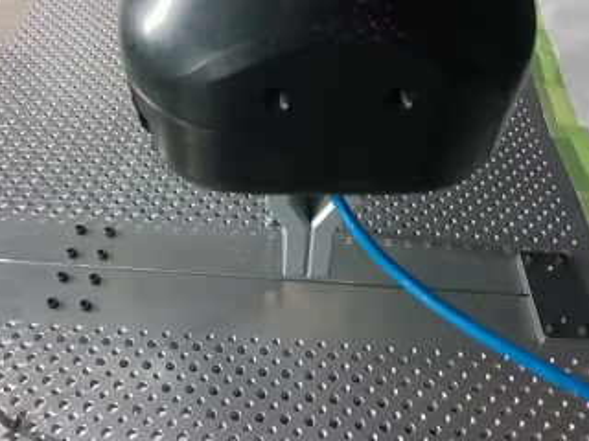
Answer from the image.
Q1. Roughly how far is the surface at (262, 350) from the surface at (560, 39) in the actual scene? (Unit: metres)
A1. 0.686 m

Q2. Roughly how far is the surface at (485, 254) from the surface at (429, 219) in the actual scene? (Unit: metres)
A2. 0.066 m

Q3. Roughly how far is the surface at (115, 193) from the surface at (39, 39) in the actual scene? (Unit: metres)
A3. 0.349 m

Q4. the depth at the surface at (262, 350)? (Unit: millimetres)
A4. 490 mm

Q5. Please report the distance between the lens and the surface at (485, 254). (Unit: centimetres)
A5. 57.7 cm

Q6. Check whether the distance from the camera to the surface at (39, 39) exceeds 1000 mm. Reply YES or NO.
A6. NO

